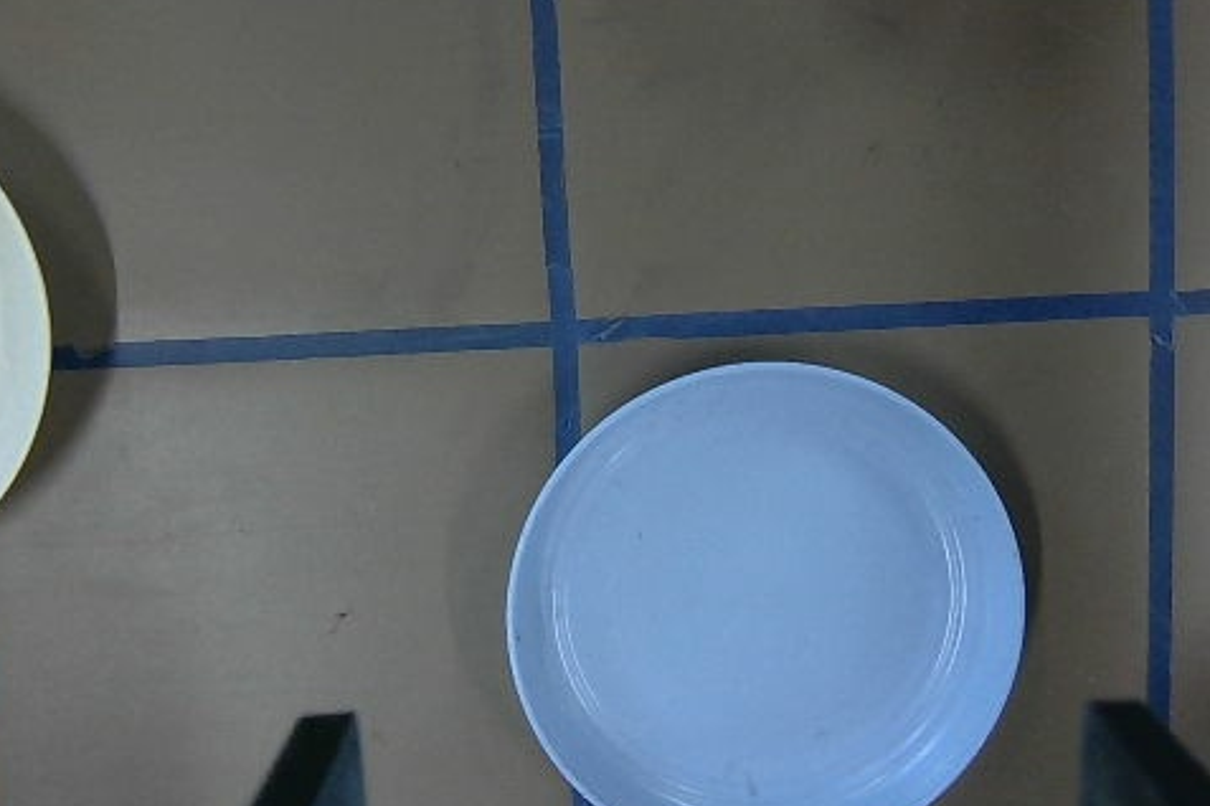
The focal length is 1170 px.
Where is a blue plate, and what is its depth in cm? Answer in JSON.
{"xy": [764, 581], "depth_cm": 47.6}
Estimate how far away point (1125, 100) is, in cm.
46.4
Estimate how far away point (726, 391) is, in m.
0.457
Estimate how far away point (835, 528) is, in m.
0.474
